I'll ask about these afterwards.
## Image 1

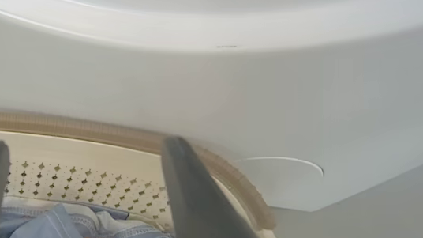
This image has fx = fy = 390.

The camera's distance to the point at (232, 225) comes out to 77 millimetres.
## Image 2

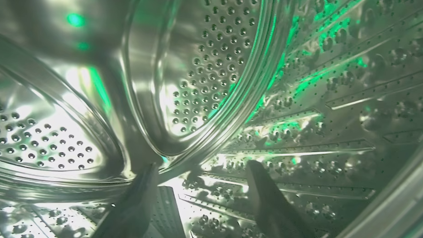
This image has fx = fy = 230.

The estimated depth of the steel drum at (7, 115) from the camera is 265 millimetres.
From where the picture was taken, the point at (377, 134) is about 193 millimetres away.
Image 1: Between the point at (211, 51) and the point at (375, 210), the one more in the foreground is the point at (211, 51).
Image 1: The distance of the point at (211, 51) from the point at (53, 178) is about 174 millimetres.
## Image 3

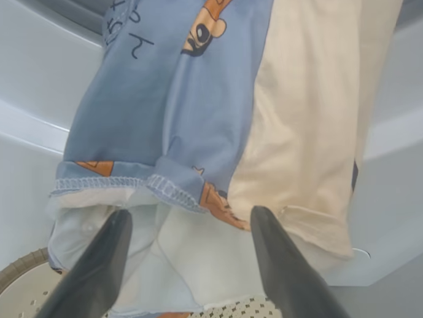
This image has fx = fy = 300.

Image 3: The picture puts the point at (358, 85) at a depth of 146 millimetres.
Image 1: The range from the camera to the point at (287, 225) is 479 millimetres.
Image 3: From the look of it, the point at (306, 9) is 138 millimetres from the camera.
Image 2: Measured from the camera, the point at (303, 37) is 266 millimetres away.
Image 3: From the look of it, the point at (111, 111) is 150 millimetres from the camera.
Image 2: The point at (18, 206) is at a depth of 271 millimetres.
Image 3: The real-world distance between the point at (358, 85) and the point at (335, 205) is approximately 60 millimetres.
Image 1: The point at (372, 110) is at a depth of 282 millimetres.
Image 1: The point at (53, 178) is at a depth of 297 millimetres.
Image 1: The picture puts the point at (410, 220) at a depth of 573 millimetres.
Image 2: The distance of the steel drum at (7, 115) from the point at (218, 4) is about 301 millimetres.
